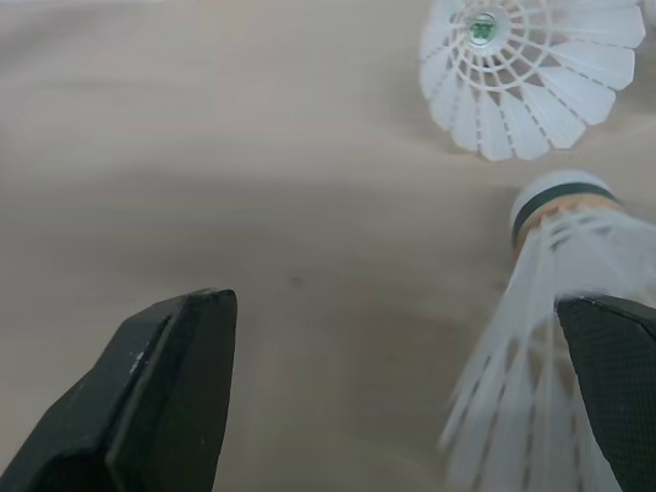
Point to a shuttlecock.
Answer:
(568,283)

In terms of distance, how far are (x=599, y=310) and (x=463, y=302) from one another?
52 mm

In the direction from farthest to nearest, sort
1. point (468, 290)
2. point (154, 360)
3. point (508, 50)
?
1. point (508, 50)
2. point (468, 290)
3. point (154, 360)

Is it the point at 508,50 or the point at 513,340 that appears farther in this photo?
the point at 508,50

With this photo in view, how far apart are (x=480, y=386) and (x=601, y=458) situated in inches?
1.43

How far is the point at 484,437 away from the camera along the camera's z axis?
9.6cm

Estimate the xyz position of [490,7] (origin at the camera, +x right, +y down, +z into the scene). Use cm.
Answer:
(6.1, -9.0, 18.0)

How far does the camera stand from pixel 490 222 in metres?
0.146

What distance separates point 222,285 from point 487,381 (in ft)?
0.233

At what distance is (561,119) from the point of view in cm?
17.3

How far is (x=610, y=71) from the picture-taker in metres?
0.168

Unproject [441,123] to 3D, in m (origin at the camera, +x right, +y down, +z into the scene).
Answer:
(0.044, -0.048, 0.188)

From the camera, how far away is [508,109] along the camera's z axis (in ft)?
0.609

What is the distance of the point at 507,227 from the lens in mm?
140

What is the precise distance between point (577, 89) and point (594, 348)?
0.409ft

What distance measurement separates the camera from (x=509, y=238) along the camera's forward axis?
13.5 cm

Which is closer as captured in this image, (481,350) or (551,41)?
(481,350)

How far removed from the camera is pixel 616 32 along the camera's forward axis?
16.4 cm
